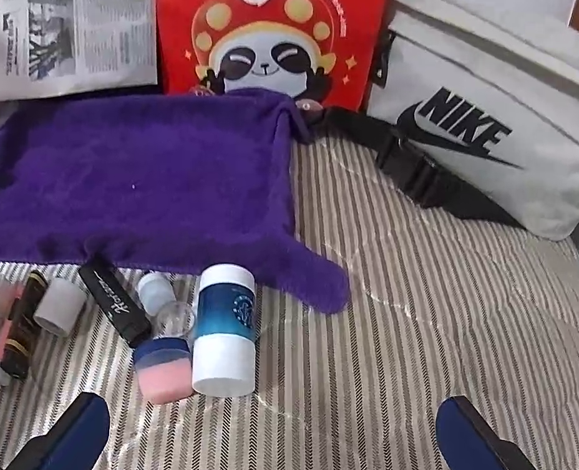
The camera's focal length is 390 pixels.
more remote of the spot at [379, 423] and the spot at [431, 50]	The spot at [431, 50]
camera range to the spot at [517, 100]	292 mm
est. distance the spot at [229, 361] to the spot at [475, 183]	299 mm
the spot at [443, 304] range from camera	273 mm
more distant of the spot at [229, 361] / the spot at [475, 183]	The spot at [475, 183]
